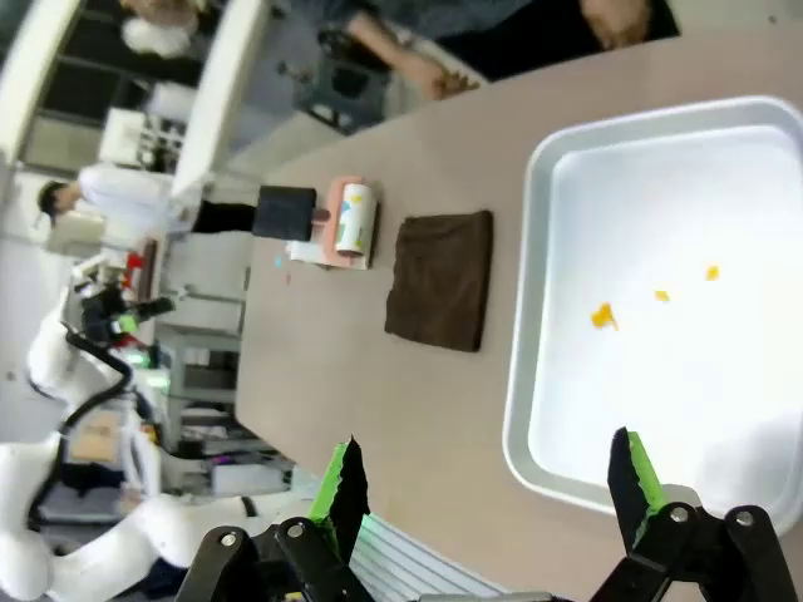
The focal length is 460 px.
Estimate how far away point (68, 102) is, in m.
4.693
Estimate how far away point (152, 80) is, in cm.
536.3
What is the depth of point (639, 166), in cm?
37.4
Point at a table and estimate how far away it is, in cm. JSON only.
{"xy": [378, 375], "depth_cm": 62.9}
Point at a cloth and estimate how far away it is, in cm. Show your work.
Position in the image: (441, 280)
Edges: (431, 344), (448, 215)
Size in the image = √((448 − 431)² + (344 − 215)²) = 130 px
Real size ≈ 16.0 cm
Depth = focal length × real size / size in the image = 460 × 16.0 / 130 = 56.6 cm
